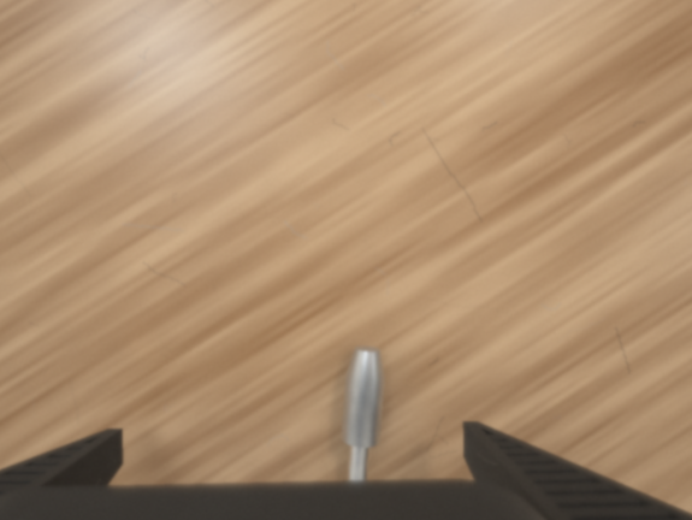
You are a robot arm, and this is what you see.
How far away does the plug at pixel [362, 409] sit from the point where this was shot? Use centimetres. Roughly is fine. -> 12 centimetres
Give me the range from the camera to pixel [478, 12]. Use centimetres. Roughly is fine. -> 13 centimetres
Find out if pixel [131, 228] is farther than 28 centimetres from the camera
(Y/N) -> N
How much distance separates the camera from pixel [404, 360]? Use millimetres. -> 135 millimetres
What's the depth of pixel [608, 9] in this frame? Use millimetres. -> 132 millimetres
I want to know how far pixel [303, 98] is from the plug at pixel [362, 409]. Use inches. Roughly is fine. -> 3 inches
